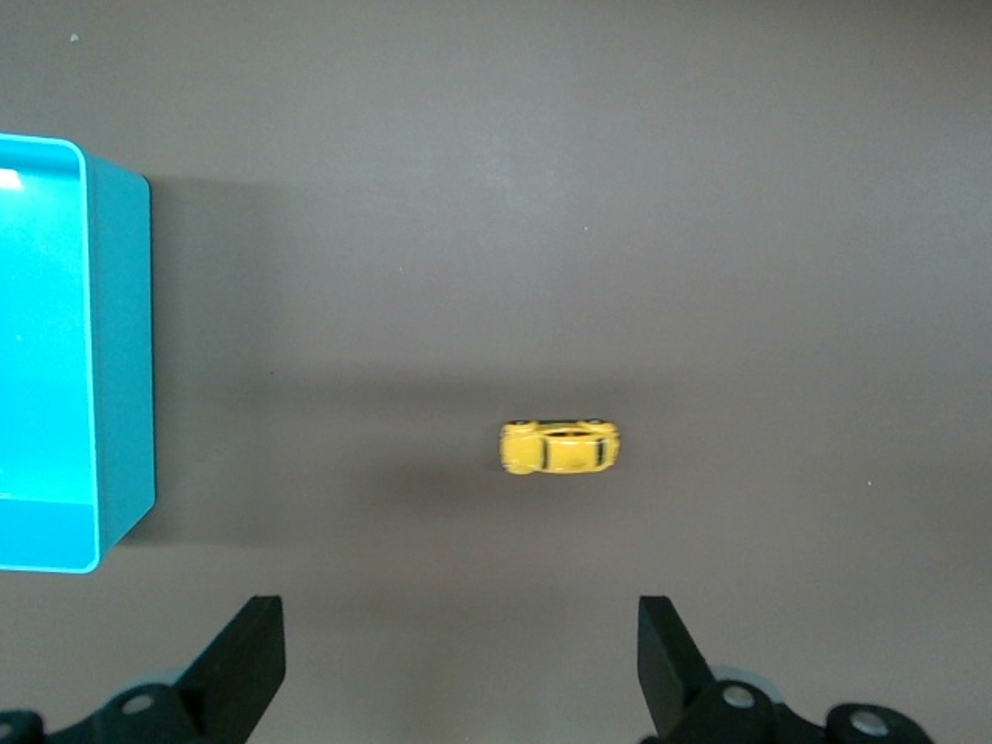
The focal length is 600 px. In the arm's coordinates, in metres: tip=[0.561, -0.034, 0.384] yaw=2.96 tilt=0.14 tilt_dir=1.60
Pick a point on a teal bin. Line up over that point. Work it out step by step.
Teal bin: pixel (101, 329)
Where the gripper would land: (476, 353)
Error right in the picture ≈ -0.276 m
Error up in the picture ≈ 0.040 m
Picture right, in the arm's axes = (cos(yaw), sin(yaw)) = (cos(2.96), sin(2.96)) = (-0.984, 0.181)
Picture up, in the arm's axes = (-sin(yaw), cos(yaw)) = (-0.181, -0.984)
Move = error right × picture right + error up × picture up = -0.276 × (-0.984, 0.181) + 0.040 × (-0.181, -0.984) = (0.264, -0.089) m
Goal = tip + move = (0.561, -0.034) + (0.264, -0.089) = (0.825, -0.123) m
Distance to move = √(0.264² + (-0.089)²) = 0.279 m
Lined up to begin with (within 0.02 m)? 0.279 ≥ 0.02, so no
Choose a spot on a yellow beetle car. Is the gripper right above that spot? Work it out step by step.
Yellow beetle car: pixel (563, 448)
Where the gripper would land: (476, 353)
Error right in the picture ≈ 0.072 m
Error up in the picture ≈ -0.075 m
Picture right, in the arm's axes = (cos(yaw), sin(yaw)) = (cos(2.96), sin(2.96)) = (-0.984, 0.181)
Picture up, in the arm's axes = (-sin(yaw), cos(yaw)) = (-0.181, -0.984)
Move = error right × picture right + error up × picture up = 0.072 × (-0.984, 0.181) + (-0.075) × (-0.181, -0.984) = (-0.057, 0.087) m
Goal = tip + move = (0.561, -0.034) + (-0.057, 0.087) = (0.504, 0.053) m
Distance to move = √((-0.057)² + 0.087²) = 0.104 m
Lined up (within 0.02 m)? 0.104 ≥ 0.02, so no
